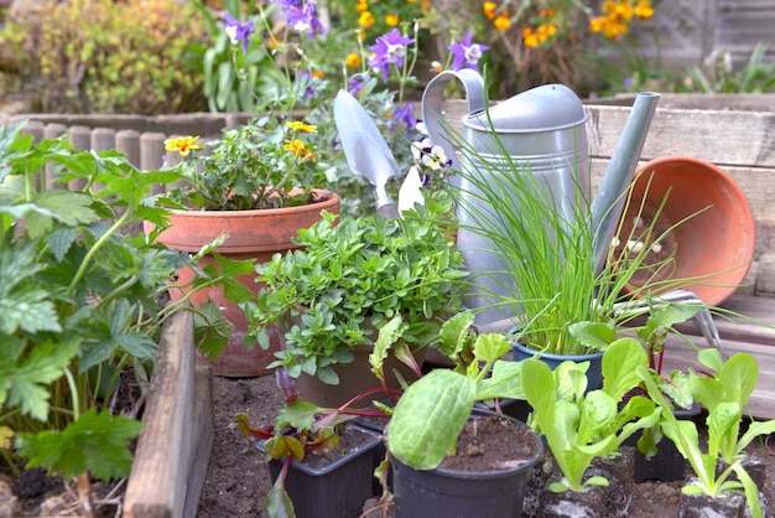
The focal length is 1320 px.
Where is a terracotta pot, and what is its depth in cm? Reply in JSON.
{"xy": [240, 245], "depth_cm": 161.2}
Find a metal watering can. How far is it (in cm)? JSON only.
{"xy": [541, 154], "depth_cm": 154.6}
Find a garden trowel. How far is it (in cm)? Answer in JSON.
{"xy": [365, 150], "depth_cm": 170.7}
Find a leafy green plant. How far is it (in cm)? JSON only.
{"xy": [357, 288], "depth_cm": 145.7}
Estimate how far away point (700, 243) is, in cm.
182.5
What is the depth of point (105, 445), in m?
1.140
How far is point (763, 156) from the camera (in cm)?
184.8
